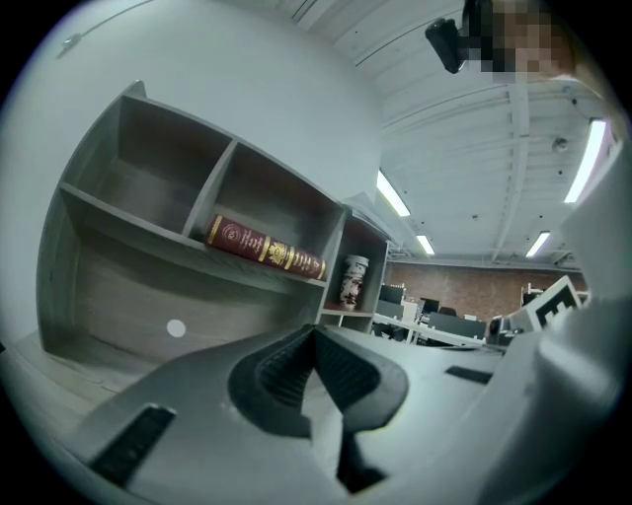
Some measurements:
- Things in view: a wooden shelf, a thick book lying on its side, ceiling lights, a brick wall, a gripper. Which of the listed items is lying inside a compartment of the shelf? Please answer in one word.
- Book
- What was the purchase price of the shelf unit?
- The purchase price of the shelf unit cannot be determined from the photo.
- Say the depth of the book located at (264, 251). Answer in metres. Return JSON.
- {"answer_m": 0.220}
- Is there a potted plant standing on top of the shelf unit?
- No, there is not.
